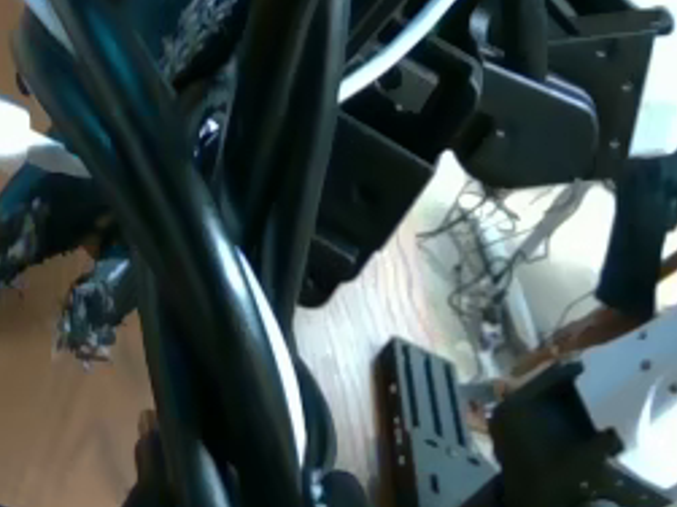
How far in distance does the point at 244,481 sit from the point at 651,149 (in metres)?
0.248

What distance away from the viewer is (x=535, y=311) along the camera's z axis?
9.463 ft

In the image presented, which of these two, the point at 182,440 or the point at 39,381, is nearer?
the point at 182,440

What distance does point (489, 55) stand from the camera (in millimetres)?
263

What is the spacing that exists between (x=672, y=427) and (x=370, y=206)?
0.955 ft

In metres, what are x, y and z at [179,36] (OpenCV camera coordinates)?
(-0.031, -0.041, 0.164)

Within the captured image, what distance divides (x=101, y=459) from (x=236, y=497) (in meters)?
0.431

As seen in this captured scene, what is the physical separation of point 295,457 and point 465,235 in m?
3.149

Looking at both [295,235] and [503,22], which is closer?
[295,235]

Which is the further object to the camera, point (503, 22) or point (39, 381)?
point (39, 381)

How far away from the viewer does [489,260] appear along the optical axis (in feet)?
10.130

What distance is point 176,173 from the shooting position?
0.249 ft

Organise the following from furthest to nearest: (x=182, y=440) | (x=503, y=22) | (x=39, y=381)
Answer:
(x=39, y=381)
(x=503, y=22)
(x=182, y=440)

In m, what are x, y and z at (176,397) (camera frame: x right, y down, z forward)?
(-0.015, 0.013, 0.080)

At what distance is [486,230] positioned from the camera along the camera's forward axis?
3.225m

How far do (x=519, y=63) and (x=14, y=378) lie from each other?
35.2 cm

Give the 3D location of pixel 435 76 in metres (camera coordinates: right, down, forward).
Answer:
(0.022, -0.041, 0.202)

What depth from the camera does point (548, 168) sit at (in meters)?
0.276

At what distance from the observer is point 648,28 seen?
0.279m

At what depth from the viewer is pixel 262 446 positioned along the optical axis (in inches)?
3.12

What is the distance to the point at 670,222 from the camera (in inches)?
89.09

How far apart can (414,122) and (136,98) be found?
0.452ft

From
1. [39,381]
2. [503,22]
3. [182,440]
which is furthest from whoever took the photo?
[39,381]
